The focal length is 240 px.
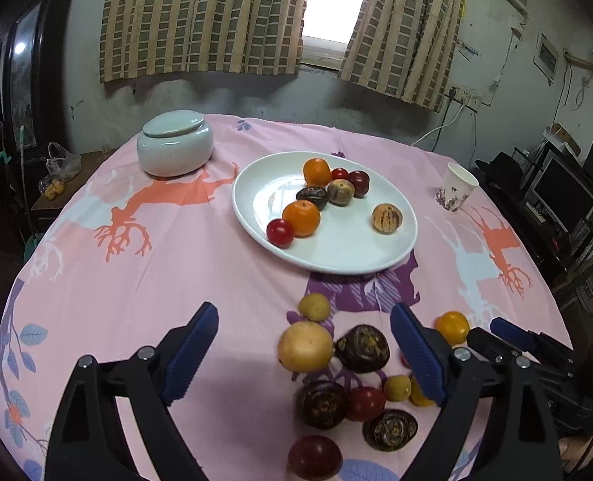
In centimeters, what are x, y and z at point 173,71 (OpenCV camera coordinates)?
(-51.9, -70.4, 72.4)

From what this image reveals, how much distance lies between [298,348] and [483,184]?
4.468ft

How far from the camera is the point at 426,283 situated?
274mm

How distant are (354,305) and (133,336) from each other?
22.2cm

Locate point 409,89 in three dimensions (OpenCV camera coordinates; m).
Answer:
(0.415, -0.561, 0.692)

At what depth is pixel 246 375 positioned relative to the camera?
0.176m

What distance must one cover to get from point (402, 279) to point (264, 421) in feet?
0.722

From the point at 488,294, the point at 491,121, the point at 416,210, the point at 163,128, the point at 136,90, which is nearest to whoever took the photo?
the point at 488,294

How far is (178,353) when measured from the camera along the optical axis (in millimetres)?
74

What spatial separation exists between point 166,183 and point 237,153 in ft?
0.466

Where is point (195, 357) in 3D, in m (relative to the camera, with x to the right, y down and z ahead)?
(-0.043, 0.049, 0.087)

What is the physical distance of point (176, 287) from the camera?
21.9 cm

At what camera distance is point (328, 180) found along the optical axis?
0.345 meters

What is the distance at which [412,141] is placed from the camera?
1021 millimetres

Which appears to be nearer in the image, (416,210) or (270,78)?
(416,210)

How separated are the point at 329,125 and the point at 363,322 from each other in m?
0.980

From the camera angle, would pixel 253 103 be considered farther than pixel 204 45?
Yes

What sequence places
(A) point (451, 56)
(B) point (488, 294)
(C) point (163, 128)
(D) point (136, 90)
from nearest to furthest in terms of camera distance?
(B) point (488, 294) < (C) point (163, 128) < (A) point (451, 56) < (D) point (136, 90)

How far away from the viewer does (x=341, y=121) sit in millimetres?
975

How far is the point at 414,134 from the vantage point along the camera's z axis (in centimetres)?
99.1

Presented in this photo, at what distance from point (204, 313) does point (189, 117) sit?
348 millimetres

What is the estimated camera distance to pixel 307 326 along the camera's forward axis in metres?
0.189

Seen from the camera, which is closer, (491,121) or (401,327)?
(401,327)
